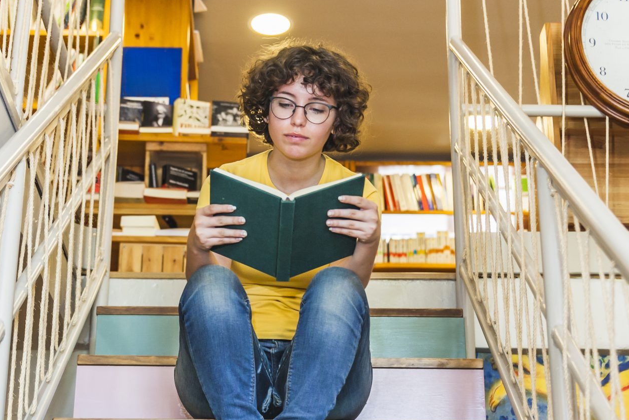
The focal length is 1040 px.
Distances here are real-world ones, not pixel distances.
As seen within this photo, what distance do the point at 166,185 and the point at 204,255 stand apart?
2.30m

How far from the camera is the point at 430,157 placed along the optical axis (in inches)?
255

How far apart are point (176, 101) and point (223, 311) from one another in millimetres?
2575

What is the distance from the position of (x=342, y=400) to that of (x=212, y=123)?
2477 millimetres

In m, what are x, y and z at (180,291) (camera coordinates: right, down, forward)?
(-0.34, 0.21, 2.61)

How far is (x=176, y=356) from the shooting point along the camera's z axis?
2181 mm

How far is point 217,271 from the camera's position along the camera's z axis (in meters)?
1.79

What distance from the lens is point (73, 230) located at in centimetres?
224

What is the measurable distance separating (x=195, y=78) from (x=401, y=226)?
5.23 feet

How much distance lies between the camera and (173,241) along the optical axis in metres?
4.03

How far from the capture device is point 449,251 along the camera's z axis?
5557mm

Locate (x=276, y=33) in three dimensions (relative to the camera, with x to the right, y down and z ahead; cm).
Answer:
(-18, -84, 491)

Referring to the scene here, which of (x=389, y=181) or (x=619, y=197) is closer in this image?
(x=619, y=197)

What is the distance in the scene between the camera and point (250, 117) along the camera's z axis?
2.28 meters

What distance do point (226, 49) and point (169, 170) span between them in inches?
43.3

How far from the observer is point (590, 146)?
2.62m

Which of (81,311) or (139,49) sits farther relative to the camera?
(139,49)

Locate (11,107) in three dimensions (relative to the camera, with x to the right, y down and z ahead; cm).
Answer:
(-60, -20, 204)

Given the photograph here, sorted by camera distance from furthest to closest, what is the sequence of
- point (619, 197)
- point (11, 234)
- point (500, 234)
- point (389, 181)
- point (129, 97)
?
point (389, 181)
point (129, 97)
point (619, 197)
point (500, 234)
point (11, 234)

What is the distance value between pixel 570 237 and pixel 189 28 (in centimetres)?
252

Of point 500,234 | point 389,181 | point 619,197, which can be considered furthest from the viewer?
point 389,181

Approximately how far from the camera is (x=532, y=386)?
5.34 feet
